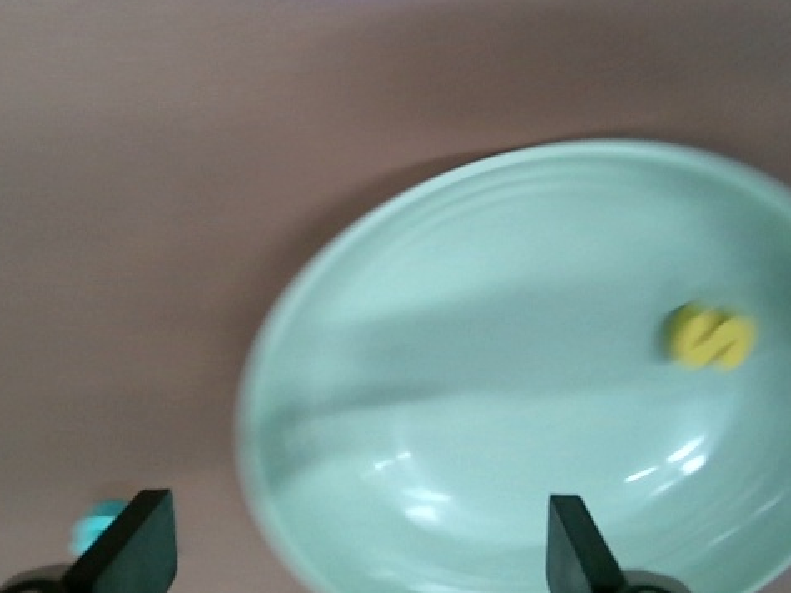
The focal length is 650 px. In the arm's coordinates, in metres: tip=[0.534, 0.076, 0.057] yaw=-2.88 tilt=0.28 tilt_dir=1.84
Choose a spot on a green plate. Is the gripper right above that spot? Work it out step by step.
Green plate: at (462, 363)
Where the gripper would land: (374, 386)
Offset right in the image ≈ 0.029 m
Offset up in the image ≈ 0.008 m
Image right, in the arm's axes = (cos(yaw), sin(yaw)) = (cos(-2.88), sin(-2.88)) = (-0.966, -0.259)
Image up, in the arm's axes = (-sin(yaw), cos(yaw)) = (0.259, -0.966)
Move = offset right * image right + offset up * image up = 0.029 * (-0.966, -0.259) + 0.008 * (0.259, -0.966) = (-0.026, -0.015) m
Goal = tip + move = (0.534, 0.076) + (-0.026, -0.015) = (0.508, 0.061) m
Distance to move = sqrt((-0.026)^2 + (-0.015)^2) = 0.030 m
Lined up (within 0.02 m)? 0.030 >= 0.02, so no
